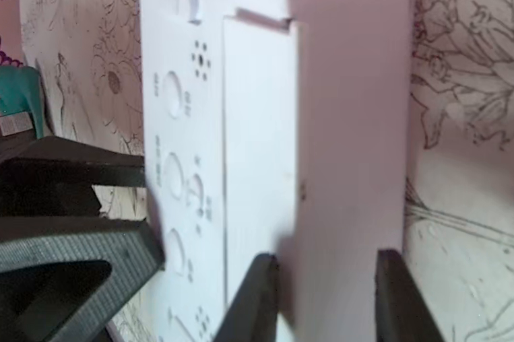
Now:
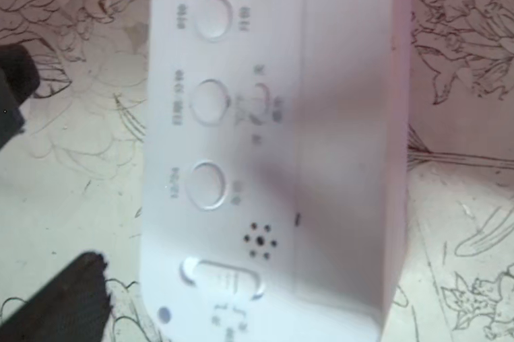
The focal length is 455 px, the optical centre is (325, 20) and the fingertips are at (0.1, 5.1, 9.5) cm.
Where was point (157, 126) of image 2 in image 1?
[151, 182]
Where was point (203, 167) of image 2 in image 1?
[173, 232]
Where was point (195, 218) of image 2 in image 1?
[173, 277]
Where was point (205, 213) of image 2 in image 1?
[176, 276]
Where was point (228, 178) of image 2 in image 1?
[185, 254]
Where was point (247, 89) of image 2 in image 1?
[191, 177]
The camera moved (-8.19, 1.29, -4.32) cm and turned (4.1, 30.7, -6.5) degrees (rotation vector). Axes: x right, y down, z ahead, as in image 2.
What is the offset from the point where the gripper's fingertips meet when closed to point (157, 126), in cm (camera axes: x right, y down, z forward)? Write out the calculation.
Same point in image 1: (151, 182)
Lens distortion: small
Without the rotation = (151, 182) rotated by (-4.1, -30.7, 6.5) degrees = (-304, 268)
Parallax in x = -304 − 157 = -461 px
Pixels from centre = -304 − 325 = -629 px
Depth = (focal length × move right − pixels from centre × move ahead) ÷ parallax = (455 × (-8.19) − (-629) × (-4.32)) ÷ (-461) = (-3726.45 − 2717.28) ÷ (-461) = -6443.73 ÷ (-461) = 14.0 cm
Right of the camera ≈ -5.1 cm
Down from the camera ≈ 3.1 cm
Offset = (right, down, depth) − fingertips = (-5.1, 3.1, 14.0) − (0.1, 5.1, 9.5) = (-5.2, -2.0, 4.5) cm
Between the fingers? no
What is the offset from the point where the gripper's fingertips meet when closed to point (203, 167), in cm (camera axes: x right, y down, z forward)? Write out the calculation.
Same point in image 1: (173, 232)
Lens distortion: small
Without the rotation = (173, 232) rotated by (-4.1, -30.7, 6.5) degrees = (-269, 344)
Parallax in x = -269 − 203 = -472 px
Pixels from centre = -269 − 325 = -594 px
Depth = (focal length × move right − pixels from centre × move ahead) ÷ parallax = (455 × (-8.19) − (-594) × (-4.32)) ÷ (-472) = (-3726.45 − 2566.08) ÷ (-472) = -6292.53 ÷ (-472) = 13.3 cm
Right of the camera ≈ -3.6 cm
Down from the camera ≈ 4.0 cm
Offset = (right, down, depth) − fingertips = (-3.6, 4.0, 13.3) − (0.1, 5.1, 9.5) = (-3.7, -1.1, 3.8) cm
Between the fingers? no
